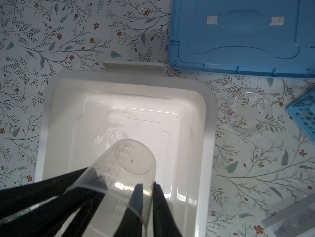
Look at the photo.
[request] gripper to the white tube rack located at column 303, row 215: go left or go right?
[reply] Looks like right.
